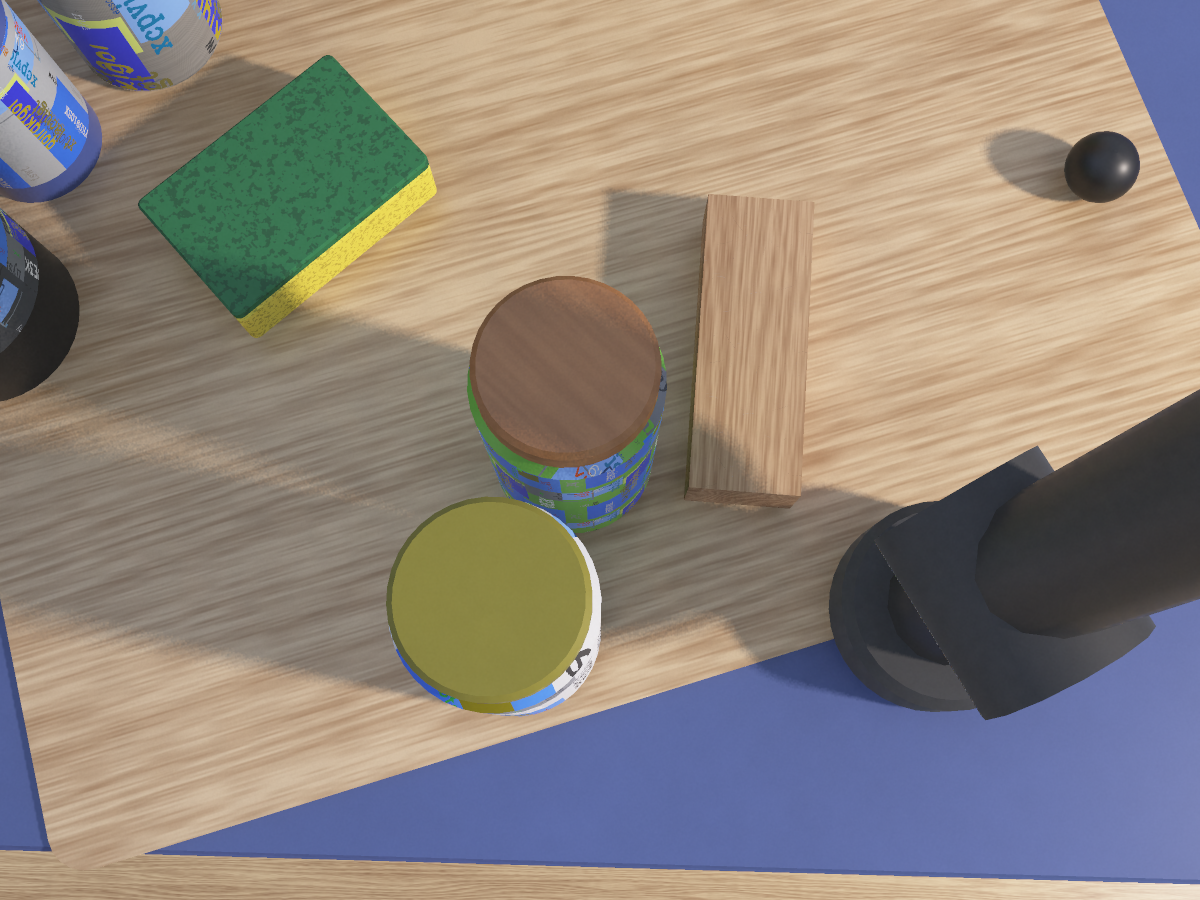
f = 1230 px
- camera to the jar @ (x=569, y=398) distance pls
Give it in mm.
= 382
- How far is point (x=266, y=835) from where the picture was taken, in mm?
= 488
- How far from the camera would you say the block @ (x=750, y=352) is, in mm?
= 499
- Does point (x=335, y=440) lie beyond 1200mm of the camera?
= No
- how much farther is point (x=668, y=53) compared to point (x=1032, y=474)
Give it in mm.
= 176
